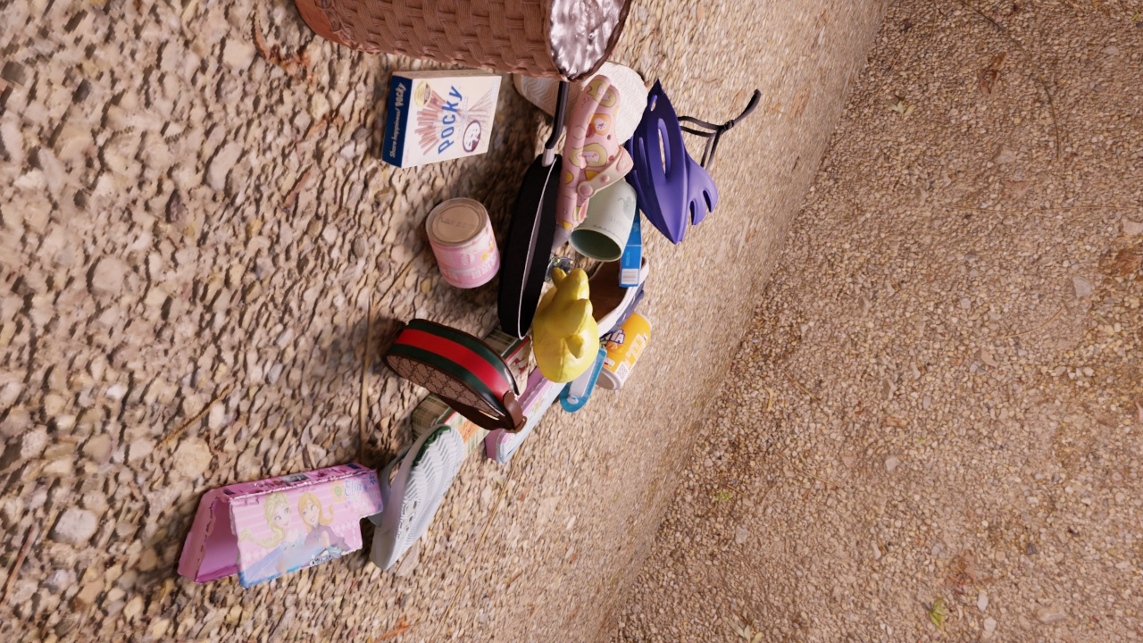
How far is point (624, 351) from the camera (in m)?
1.466
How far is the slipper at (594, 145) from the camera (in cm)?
96.9
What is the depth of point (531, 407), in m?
1.256
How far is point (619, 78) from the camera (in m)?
0.972
